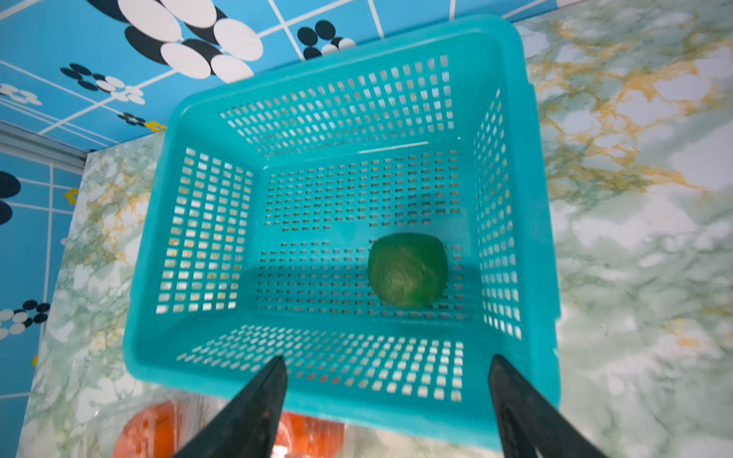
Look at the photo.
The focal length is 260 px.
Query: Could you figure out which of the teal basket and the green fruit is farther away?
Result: teal basket
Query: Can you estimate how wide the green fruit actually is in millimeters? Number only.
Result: 69
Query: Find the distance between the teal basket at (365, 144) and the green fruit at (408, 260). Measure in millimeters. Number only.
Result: 162
